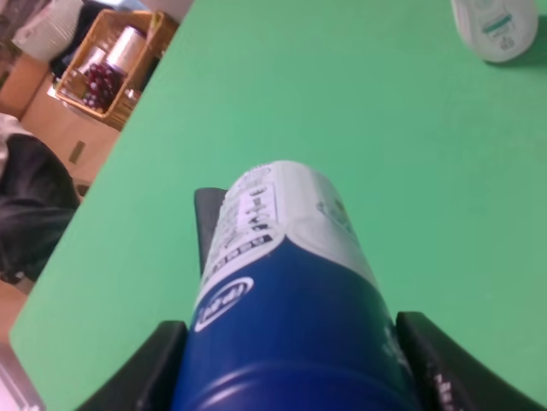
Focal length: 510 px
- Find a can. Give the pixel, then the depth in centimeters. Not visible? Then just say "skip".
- (291, 282), 10.0 centimeters
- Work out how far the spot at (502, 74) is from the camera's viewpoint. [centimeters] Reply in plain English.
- I'd say 36.7 centimeters.
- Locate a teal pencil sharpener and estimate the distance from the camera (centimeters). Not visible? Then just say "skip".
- skip
